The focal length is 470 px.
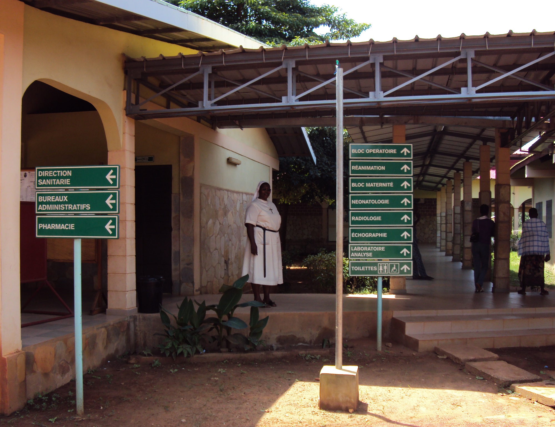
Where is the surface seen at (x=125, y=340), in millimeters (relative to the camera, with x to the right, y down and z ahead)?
(-1969, 1647, 6125)

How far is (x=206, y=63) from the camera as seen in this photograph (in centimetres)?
605

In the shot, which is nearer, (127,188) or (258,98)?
(127,188)

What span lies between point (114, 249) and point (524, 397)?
4.97 meters

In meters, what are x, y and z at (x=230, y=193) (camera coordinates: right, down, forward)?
(-1.01, -0.44, 10.16)

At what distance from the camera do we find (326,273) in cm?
991

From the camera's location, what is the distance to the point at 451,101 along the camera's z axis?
222 inches

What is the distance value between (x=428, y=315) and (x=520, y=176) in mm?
10674

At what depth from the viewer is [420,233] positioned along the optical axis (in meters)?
28.3

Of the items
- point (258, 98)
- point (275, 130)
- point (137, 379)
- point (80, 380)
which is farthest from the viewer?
point (275, 130)

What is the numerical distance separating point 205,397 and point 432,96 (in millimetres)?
4148

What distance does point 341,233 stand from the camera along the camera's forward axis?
157 inches

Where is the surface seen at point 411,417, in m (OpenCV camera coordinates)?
(1.14, 1.74, 4.05)

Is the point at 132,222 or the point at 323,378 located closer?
the point at 323,378

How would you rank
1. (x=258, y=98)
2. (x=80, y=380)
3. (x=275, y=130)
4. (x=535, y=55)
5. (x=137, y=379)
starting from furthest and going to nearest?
(x=275, y=130)
(x=258, y=98)
(x=535, y=55)
(x=137, y=379)
(x=80, y=380)

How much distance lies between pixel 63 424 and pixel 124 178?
10.5 feet

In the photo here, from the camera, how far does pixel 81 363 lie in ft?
13.0

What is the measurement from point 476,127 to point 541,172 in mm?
3911

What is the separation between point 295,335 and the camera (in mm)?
6473

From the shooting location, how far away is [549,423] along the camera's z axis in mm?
3840

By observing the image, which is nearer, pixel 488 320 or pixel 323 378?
pixel 323 378

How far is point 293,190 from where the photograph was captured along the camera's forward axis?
1628cm

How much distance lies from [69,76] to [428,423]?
16.5 feet
